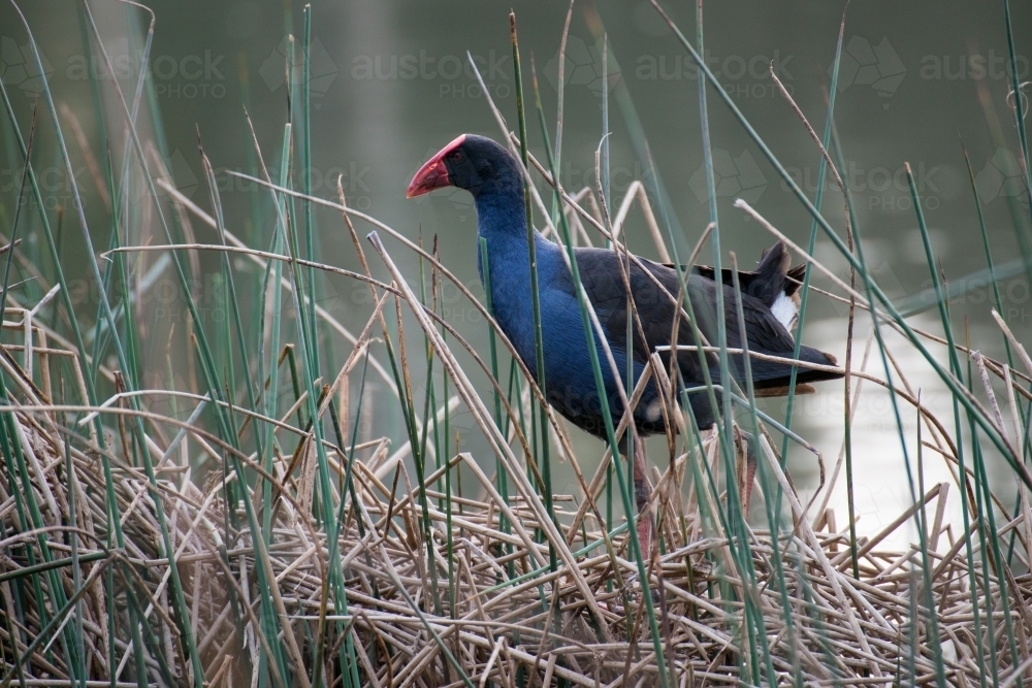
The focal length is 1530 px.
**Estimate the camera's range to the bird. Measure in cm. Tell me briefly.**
About 132 cm from the camera.

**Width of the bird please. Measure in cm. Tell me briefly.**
15 cm, roughly.

